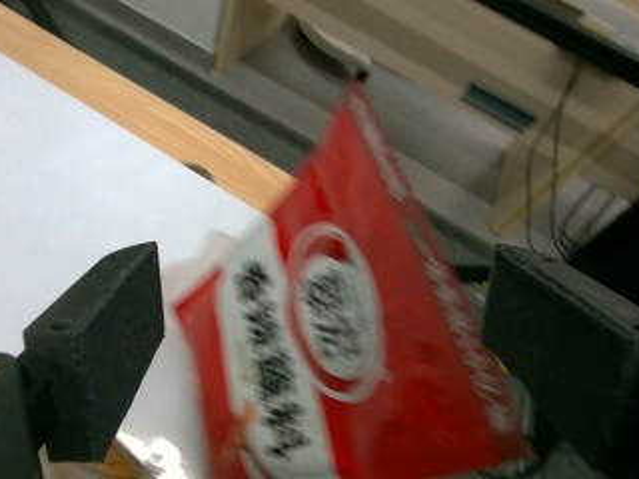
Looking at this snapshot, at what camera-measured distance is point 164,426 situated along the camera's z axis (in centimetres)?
28.2

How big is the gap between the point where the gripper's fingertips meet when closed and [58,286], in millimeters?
278

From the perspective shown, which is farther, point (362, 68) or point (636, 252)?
point (362, 68)

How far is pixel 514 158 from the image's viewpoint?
1.769 m

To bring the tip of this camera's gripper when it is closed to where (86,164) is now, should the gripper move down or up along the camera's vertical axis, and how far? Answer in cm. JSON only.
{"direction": "up", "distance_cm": 7.6}

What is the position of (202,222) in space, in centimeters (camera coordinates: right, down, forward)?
(-10.7, -1.6, 39.0)

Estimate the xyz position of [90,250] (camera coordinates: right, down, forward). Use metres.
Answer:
(-0.185, 0.009, 0.336)

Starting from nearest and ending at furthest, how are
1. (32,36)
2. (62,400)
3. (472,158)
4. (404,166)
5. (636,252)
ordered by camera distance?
1. (62,400)
2. (32,36)
3. (636,252)
4. (404,166)
5. (472,158)

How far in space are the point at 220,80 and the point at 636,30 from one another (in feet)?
3.886

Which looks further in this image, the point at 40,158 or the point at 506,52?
the point at 506,52

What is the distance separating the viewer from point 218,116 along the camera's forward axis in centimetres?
142.5

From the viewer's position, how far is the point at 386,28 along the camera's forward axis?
1272mm

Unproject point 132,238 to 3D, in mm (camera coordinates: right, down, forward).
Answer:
(-158, -1, 356)

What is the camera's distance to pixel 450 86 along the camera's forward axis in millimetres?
1312

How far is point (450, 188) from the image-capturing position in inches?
64.12

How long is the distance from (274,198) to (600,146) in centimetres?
112.9

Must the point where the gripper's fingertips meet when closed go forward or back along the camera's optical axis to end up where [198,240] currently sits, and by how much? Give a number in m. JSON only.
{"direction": "forward", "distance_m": 0.265}

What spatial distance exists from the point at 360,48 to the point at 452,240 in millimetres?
678

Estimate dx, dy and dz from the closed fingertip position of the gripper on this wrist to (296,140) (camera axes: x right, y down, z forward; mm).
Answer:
(-81, -345, 1371)

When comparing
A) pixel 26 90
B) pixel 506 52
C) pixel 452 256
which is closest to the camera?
pixel 26 90

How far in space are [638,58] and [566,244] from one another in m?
0.769

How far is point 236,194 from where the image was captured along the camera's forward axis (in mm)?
453

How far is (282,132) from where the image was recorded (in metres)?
1.483

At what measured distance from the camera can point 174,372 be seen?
1.002 ft

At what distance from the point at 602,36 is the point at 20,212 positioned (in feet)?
3.472

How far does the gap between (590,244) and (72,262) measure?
1195 mm

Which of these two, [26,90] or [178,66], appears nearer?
[26,90]
